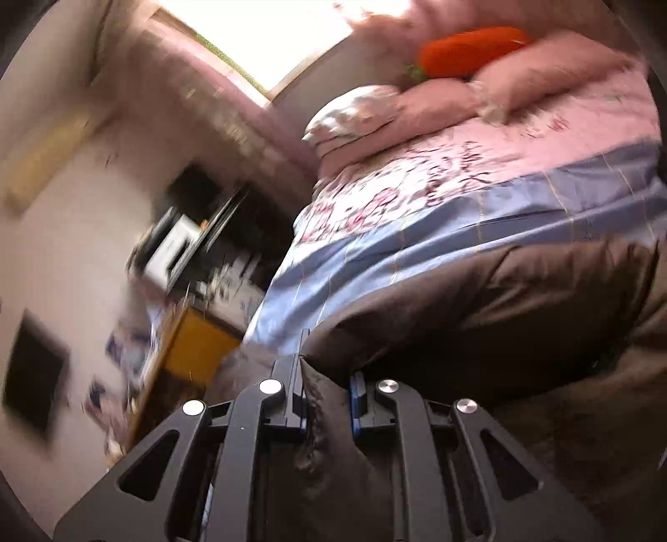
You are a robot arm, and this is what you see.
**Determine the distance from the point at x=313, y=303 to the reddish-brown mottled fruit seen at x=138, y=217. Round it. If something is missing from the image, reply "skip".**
skip

**What's the depth of the pink floral cover seen at x=417, y=183 in this frame? Round it. If something is missing from the image, reply "skip".**
0.53m

**Any idea how far the point at x=327, y=307 is from the point at x=455, y=287? Round it.**
0.40m

